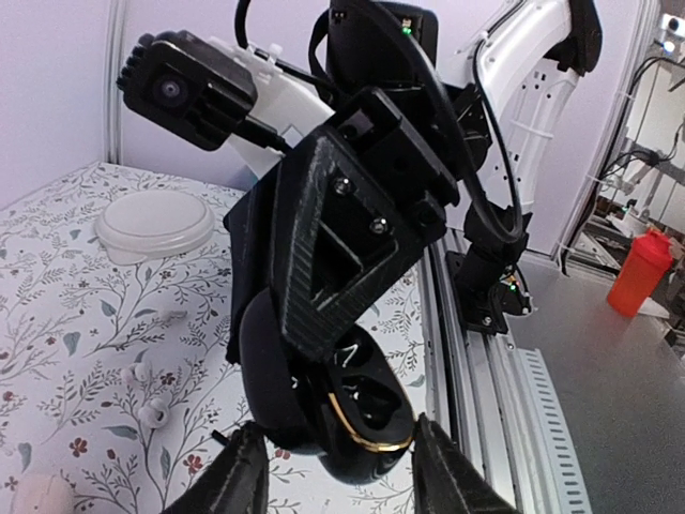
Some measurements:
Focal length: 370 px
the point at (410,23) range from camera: 17.3 centimeters
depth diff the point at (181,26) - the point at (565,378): 19.9 centimeters
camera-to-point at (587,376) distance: 39.1 centimeters
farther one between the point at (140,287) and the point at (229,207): the point at (229,207)
